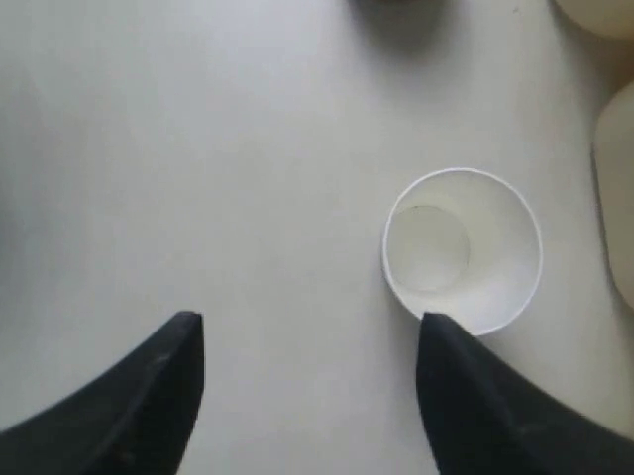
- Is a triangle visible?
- No
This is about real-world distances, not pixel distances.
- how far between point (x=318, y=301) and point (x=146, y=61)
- 19.1 cm
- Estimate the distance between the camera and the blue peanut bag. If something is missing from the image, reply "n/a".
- n/a
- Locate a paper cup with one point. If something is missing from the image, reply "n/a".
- (x=463, y=252)
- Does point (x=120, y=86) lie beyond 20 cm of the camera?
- Yes
